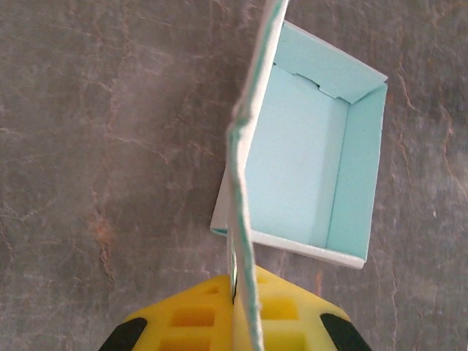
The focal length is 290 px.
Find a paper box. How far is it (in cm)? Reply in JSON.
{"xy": [314, 151], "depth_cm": 24.2}
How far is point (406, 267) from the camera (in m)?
0.269
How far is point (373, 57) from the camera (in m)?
0.286
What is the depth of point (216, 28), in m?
0.228
